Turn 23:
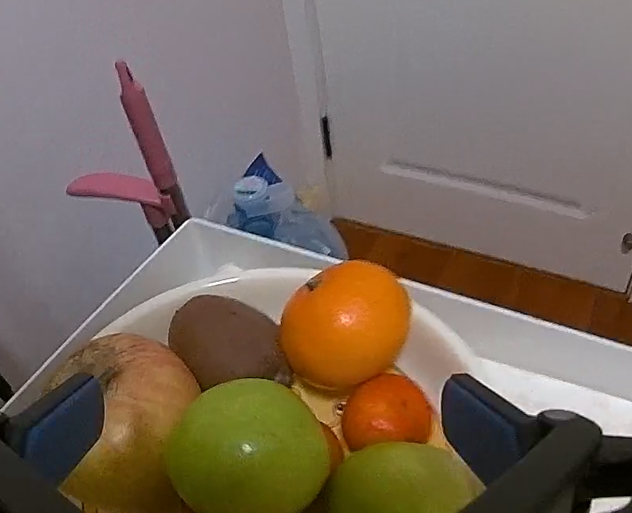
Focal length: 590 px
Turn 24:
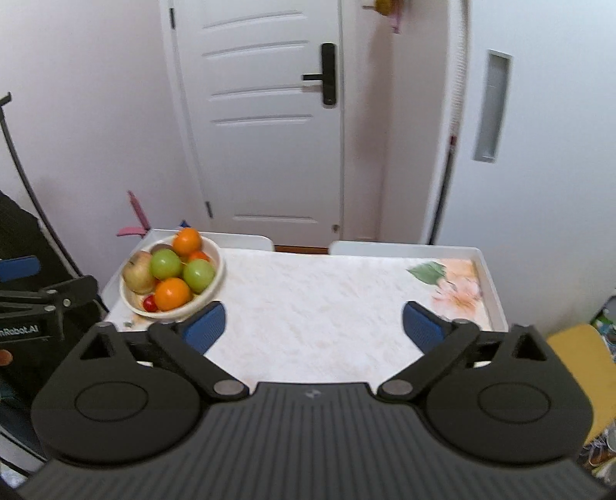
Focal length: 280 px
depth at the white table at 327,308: 0.433 m
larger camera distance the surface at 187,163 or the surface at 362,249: the surface at 187,163
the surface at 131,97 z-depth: 0.915 m
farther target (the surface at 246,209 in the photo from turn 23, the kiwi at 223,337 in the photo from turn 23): the surface at 246,209 in the photo from turn 23
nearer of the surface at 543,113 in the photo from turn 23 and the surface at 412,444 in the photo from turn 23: the surface at 412,444 in the photo from turn 23
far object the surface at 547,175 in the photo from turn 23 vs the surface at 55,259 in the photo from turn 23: the surface at 547,175 in the photo from turn 23
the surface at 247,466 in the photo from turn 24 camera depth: 0.035 m
